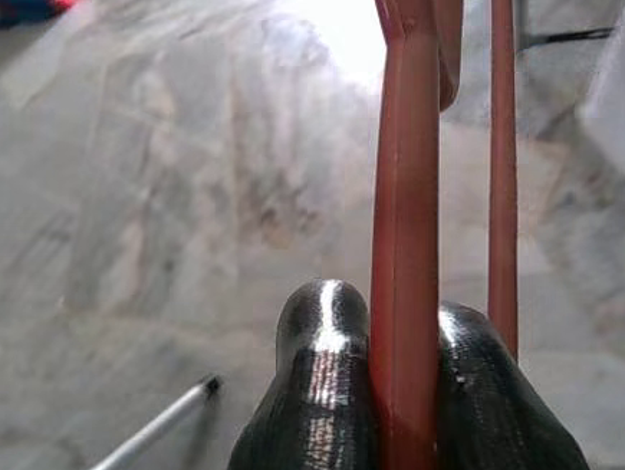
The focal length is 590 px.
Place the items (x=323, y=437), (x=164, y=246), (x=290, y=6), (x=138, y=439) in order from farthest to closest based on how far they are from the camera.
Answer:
(x=290, y=6) > (x=164, y=246) > (x=138, y=439) > (x=323, y=437)

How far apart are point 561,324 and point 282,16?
3.264 feet

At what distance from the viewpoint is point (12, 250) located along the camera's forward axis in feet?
3.614

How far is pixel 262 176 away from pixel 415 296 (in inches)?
40.50

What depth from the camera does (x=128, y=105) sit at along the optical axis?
1316 millimetres

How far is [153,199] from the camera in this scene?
43.53 inches

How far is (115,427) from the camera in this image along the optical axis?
2.720 ft

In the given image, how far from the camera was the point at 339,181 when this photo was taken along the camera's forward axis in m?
1.037

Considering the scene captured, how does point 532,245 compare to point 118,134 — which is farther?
point 118,134

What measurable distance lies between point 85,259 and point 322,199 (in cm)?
43.0

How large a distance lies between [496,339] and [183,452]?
792 mm

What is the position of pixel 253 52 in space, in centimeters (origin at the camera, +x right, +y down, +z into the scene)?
(-13.0, -40.8, 134.9)

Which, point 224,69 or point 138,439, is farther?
point 224,69

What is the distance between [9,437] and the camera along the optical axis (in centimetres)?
85.8

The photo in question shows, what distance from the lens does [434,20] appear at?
0.082 m

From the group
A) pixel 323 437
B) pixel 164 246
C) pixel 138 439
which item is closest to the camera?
pixel 323 437

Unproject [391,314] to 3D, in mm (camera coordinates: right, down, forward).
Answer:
(9, 9, 68)

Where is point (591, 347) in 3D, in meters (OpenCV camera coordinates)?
(0.381, 0.153, 0.763)

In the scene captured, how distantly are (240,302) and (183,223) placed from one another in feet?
0.712

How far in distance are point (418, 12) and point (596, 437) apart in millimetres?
749

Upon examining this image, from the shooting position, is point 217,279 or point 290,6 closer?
point 217,279

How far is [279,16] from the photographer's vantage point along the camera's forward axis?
142.7 centimetres

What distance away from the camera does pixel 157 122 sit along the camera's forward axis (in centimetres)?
125.5
